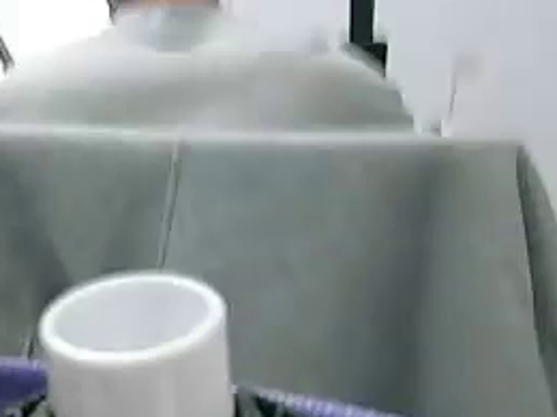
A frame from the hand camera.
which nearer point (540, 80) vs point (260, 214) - point (260, 214)
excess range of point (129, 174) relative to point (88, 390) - 0.446 m
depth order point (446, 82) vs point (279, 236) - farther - point (446, 82)
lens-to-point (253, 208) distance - 0.545 m
